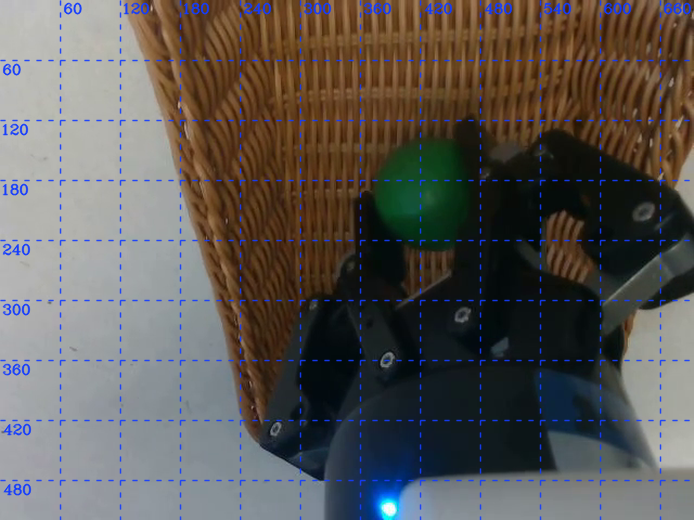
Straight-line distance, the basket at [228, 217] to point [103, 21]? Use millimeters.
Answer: ~97 mm
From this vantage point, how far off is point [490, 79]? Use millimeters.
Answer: ~280 mm
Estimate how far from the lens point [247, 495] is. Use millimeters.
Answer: ~528 mm
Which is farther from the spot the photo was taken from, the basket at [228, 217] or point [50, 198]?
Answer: Point [50, 198]
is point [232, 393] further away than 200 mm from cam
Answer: Yep
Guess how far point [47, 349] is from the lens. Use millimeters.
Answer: ~414 mm
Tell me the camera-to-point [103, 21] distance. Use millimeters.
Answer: ~277 mm
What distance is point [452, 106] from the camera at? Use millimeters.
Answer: ~289 mm
